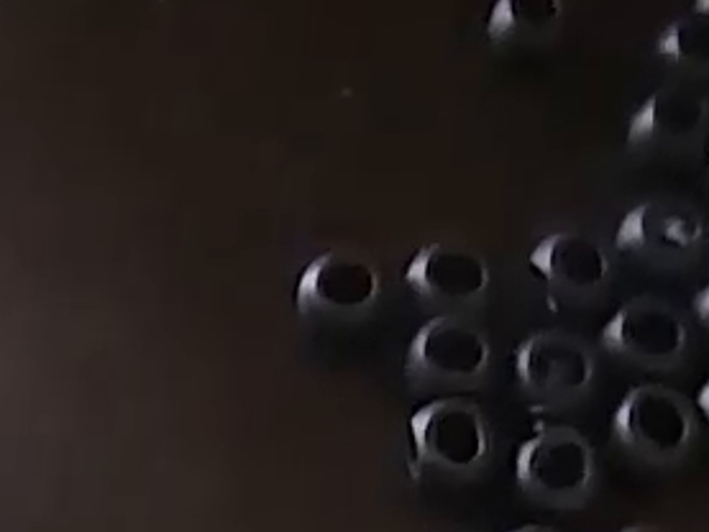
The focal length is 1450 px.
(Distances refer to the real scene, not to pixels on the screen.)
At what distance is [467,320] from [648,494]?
1.51 inches

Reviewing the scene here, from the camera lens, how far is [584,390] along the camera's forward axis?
22.6cm

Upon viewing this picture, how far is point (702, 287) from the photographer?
9.28 inches

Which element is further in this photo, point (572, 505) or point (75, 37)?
point (75, 37)

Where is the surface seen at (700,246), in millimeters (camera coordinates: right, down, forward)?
(57, -3, 239)

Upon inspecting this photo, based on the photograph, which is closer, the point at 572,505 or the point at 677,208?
the point at 572,505

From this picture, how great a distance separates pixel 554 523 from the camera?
217 mm

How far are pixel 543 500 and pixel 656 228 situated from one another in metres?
0.052

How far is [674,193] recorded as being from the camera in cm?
24.4

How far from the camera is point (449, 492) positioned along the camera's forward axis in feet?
0.732

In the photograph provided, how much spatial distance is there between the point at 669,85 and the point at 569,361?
5.7cm

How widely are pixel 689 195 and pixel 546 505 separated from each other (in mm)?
60

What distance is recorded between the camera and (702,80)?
0.252 metres

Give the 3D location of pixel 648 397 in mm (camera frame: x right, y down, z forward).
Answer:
(46, 21, 227)

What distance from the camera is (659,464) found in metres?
0.221

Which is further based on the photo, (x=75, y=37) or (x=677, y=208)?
(x=75, y=37)

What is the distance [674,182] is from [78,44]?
41.3 centimetres

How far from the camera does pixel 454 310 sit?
0.744 ft

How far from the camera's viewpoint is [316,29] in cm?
58.0

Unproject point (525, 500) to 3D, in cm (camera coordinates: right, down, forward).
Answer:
(2.6, 3.5, 21.9)

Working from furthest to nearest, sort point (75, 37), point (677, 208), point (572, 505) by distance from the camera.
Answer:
1. point (75, 37)
2. point (677, 208)
3. point (572, 505)

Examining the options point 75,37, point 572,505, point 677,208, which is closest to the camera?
point 572,505
